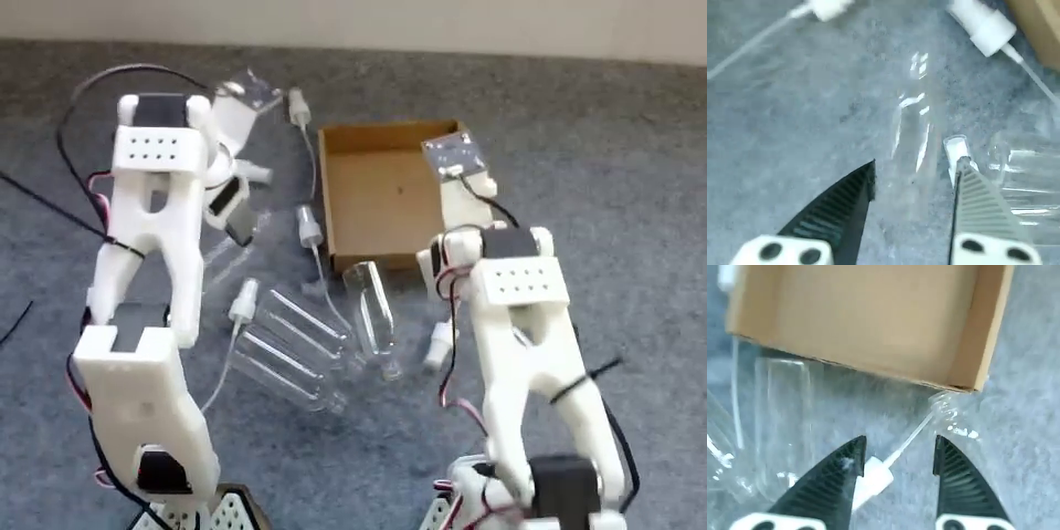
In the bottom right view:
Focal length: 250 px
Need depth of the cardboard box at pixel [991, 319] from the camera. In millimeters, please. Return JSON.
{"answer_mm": 149}
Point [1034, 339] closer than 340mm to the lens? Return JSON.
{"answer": true}
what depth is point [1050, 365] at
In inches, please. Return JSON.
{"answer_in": 7.7}
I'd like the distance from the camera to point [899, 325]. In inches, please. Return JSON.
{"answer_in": 7.2}
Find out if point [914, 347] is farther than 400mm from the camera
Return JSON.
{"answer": false}
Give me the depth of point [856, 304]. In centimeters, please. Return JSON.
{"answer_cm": 18.0}
